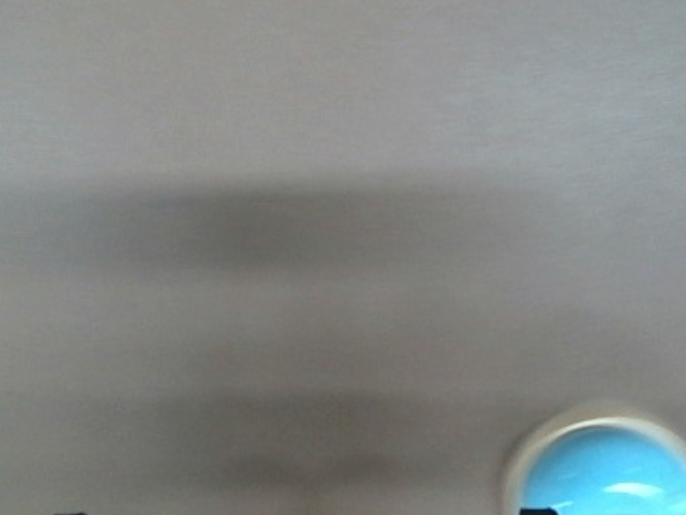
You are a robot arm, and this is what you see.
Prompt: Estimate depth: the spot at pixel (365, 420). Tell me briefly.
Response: 25.8 centimetres from the camera.

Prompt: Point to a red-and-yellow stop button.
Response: The camera can't see the red-and-yellow stop button from here.

